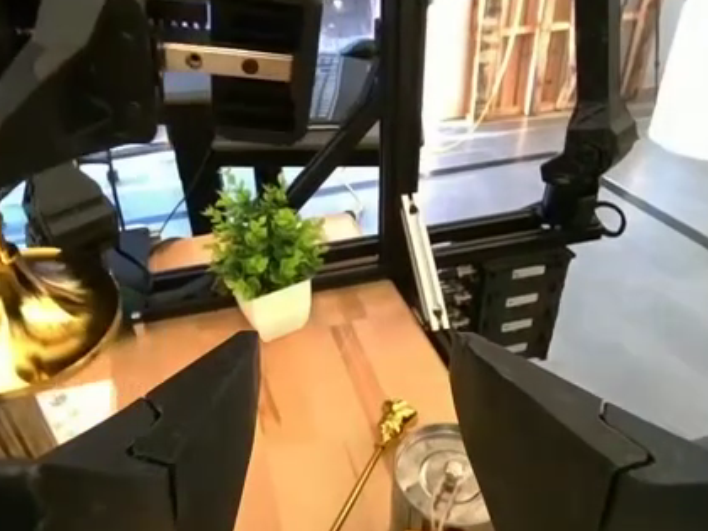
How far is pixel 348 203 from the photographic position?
2566 mm

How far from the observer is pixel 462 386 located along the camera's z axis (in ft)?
0.33

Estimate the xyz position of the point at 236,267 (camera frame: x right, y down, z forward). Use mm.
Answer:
(-115, 2, 526)

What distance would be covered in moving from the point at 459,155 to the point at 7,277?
124.09 inches

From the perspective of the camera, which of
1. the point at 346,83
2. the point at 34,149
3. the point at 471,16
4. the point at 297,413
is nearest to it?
the point at 34,149

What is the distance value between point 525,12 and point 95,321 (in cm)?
362.6

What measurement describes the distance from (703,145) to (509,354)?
11.364 feet

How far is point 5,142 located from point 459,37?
11.540ft

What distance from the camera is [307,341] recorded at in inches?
23.03

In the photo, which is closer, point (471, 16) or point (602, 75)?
point (602, 75)

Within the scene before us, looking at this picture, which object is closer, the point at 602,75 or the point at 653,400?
the point at 602,75

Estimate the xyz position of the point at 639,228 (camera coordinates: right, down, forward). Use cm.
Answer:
(121.2, -15.9, 243.8)

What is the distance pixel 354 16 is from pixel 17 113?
349.3cm

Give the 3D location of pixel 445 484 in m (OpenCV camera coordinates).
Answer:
(0.056, 0.136, 0.346)

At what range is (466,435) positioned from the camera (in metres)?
0.10

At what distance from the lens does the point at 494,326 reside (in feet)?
2.49

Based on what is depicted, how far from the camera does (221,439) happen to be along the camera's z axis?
7.5 centimetres

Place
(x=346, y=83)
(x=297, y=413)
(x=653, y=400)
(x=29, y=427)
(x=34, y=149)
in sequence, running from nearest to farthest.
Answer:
1. (x=34, y=149)
2. (x=29, y=427)
3. (x=297, y=413)
4. (x=346, y=83)
5. (x=653, y=400)

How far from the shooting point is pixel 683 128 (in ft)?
9.94

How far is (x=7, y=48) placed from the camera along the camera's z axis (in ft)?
0.53

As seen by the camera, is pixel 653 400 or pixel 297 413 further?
pixel 653 400

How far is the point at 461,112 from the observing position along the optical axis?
3559mm

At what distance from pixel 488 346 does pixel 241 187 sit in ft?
1.49
